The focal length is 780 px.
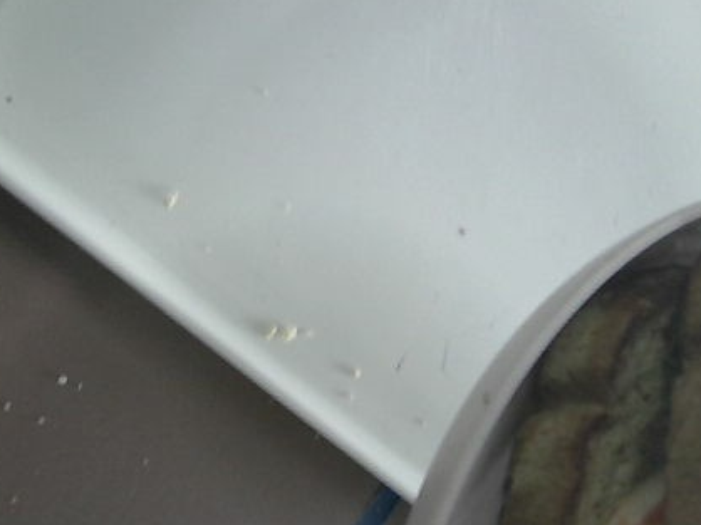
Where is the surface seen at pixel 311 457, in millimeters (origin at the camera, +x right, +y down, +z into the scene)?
(-13, 62, 248)

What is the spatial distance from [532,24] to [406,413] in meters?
0.140

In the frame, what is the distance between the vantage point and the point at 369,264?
250 millimetres

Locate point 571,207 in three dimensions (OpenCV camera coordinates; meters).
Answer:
(0.080, -0.020, 0.288)

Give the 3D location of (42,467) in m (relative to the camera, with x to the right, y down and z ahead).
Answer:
(-0.084, 0.056, 0.209)

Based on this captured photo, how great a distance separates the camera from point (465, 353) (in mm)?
271

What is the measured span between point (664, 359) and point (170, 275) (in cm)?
13.0

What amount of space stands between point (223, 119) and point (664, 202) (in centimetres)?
18.2

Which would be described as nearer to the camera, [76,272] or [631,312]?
[631,312]

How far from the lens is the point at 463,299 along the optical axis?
269 millimetres

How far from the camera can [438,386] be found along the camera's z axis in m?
0.266

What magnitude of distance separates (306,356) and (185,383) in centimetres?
3.8

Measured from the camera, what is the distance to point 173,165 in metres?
0.217

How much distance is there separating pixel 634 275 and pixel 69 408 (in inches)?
5.86

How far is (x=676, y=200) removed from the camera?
0.314m

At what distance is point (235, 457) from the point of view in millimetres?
235

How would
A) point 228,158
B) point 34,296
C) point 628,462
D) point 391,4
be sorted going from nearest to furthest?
point 628,462 < point 34,296 < point 228,158 < point 391,4

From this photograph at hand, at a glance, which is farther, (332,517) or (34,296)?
(332,517)

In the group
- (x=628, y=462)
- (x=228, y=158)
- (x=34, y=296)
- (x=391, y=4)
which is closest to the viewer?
(x=628, y=462)

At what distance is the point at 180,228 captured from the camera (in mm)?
220

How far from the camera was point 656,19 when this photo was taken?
30.0 centimetres

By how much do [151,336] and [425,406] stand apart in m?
0.097

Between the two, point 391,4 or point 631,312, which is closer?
point 631,312
